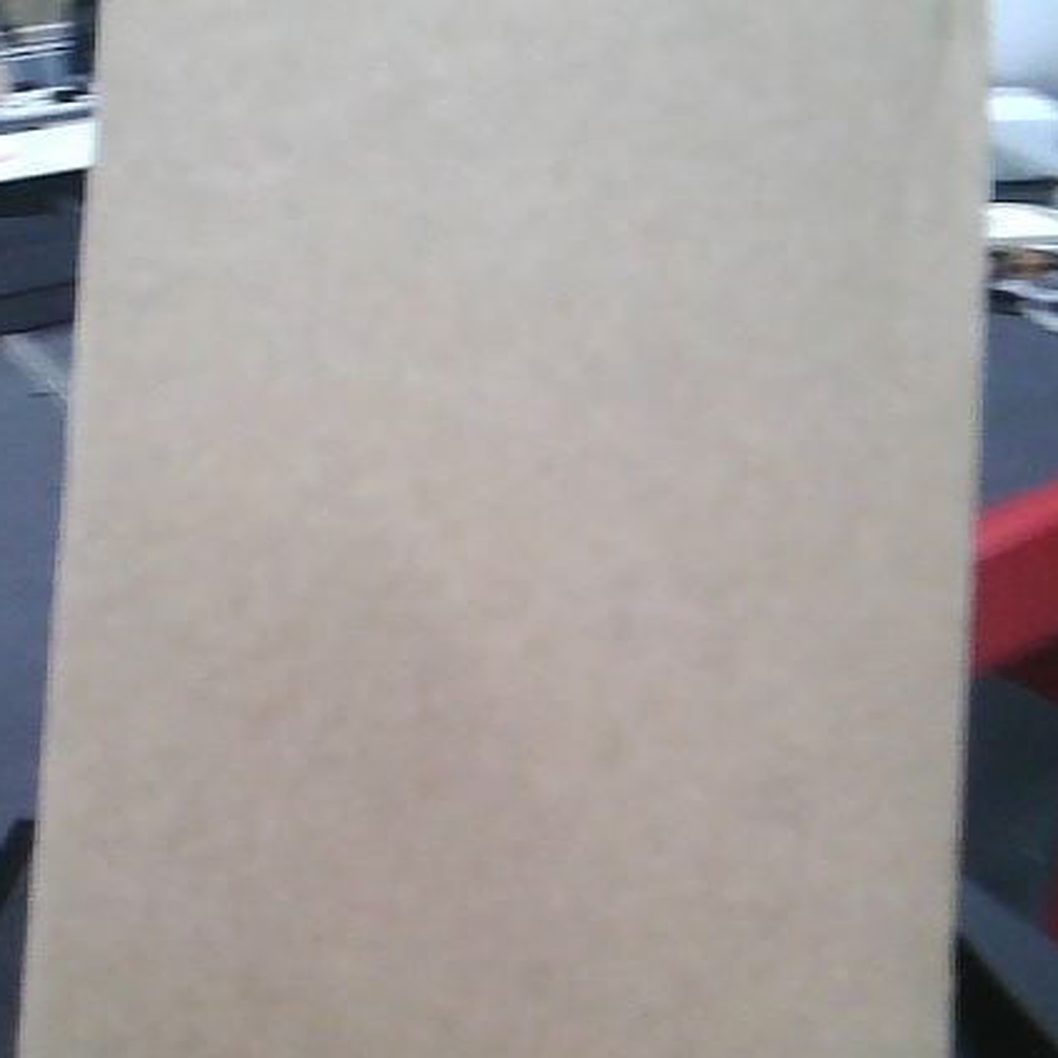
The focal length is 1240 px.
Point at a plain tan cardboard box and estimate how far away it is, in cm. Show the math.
Location: (503, 554)
Edges: (59, 579), (966, 622)
Apparent size = sqrt((966 - 59)^2 + (622 - 579)^2) = 908 px
Real size: about 5.6 cm
Depth = focal length * real size / apparent size = 1240 * 5.6 / 908 = 7.6 cm
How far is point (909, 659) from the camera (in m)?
0.08
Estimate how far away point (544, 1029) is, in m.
0.07
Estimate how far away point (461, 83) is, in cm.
7.7
